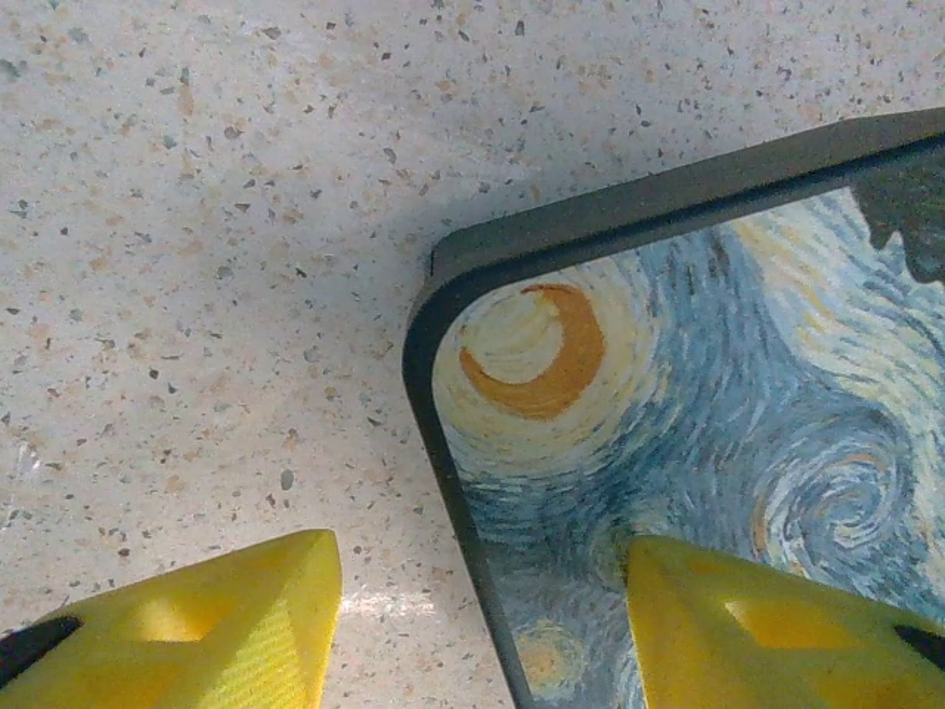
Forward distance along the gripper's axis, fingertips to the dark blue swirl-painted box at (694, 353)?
Approximately 0.5 centimetres

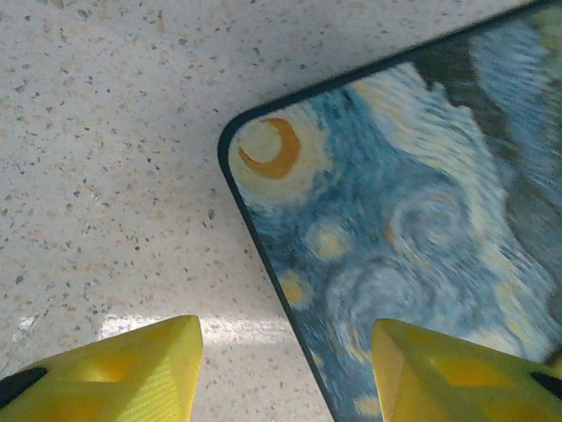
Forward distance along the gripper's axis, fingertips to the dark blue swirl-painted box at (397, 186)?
Approximately 3.2 centimetres

